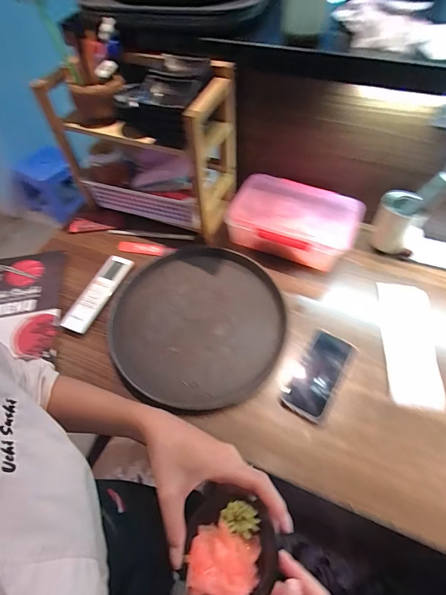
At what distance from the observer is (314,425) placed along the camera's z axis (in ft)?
1.760

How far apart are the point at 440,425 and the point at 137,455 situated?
3.670ft

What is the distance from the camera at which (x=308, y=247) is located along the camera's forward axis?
664mm

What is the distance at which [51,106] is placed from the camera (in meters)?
0.638

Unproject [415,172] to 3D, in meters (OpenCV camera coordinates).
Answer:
(0.384, -0.249, 0.649)

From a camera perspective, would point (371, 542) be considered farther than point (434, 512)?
Yes

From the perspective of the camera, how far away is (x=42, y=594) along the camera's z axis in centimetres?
20.6

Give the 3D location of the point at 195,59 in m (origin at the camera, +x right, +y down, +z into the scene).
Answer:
(-0.051, -0.442, 0.606)

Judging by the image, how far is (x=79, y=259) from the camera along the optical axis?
0.755 metres

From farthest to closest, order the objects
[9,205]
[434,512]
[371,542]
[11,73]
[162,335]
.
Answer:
[9,205] > [11,73] > [371,542] > [162,335] > [434,512]

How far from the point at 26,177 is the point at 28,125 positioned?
27.5cm

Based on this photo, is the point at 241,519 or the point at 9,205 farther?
the point at 9,205

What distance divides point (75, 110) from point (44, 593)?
754 mm

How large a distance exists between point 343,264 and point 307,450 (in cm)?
39.2

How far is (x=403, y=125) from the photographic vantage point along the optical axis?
1.959 ft

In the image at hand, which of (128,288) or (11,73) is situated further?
(11,73)

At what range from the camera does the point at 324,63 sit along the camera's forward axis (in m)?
0.564

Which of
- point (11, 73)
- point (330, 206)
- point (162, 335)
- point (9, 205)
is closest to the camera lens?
point (162, 335)

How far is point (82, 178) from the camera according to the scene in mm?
741

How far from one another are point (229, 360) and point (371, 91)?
534mm

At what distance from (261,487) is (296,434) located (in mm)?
261

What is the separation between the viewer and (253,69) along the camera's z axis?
24.31 inches

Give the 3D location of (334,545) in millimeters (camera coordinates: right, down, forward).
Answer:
(378, 843, 1107)
